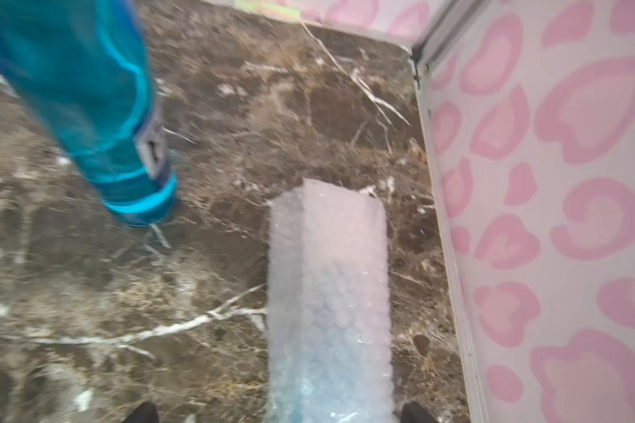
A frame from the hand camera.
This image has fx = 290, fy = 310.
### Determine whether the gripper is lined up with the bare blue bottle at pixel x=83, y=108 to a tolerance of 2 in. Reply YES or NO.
NO

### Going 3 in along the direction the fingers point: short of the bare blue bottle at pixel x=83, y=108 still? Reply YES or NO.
NO

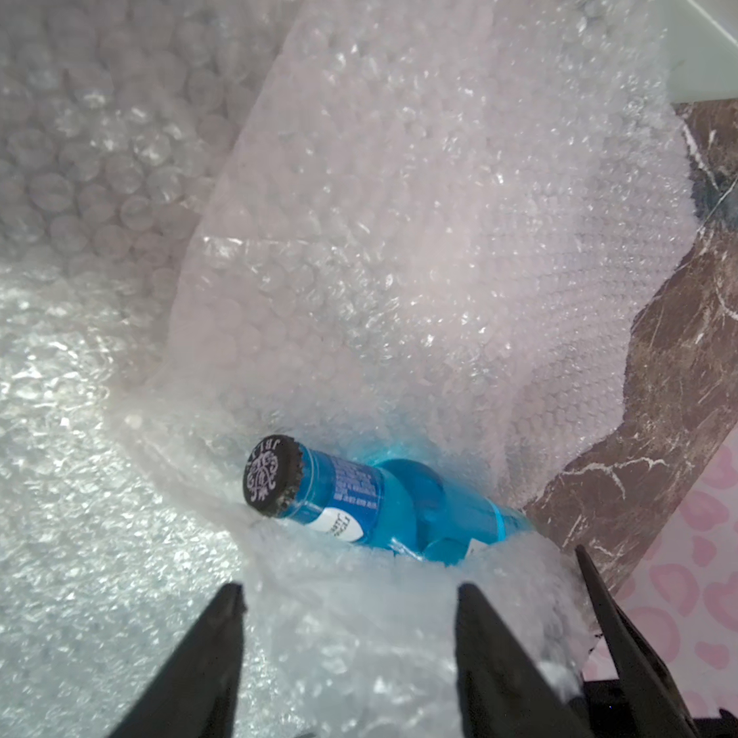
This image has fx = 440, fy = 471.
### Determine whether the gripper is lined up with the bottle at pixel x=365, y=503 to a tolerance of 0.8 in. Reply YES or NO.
NO

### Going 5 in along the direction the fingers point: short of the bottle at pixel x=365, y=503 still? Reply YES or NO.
NO

